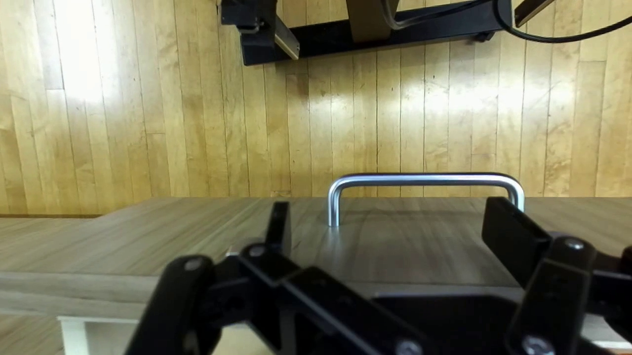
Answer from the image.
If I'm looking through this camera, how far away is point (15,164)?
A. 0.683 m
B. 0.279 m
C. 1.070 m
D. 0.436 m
C

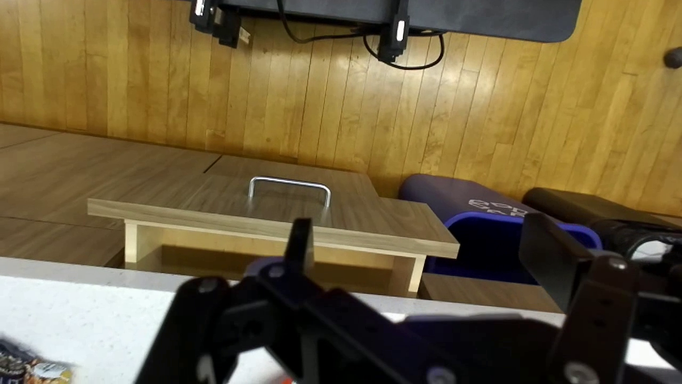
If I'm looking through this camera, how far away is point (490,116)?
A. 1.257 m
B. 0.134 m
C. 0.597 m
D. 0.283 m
A

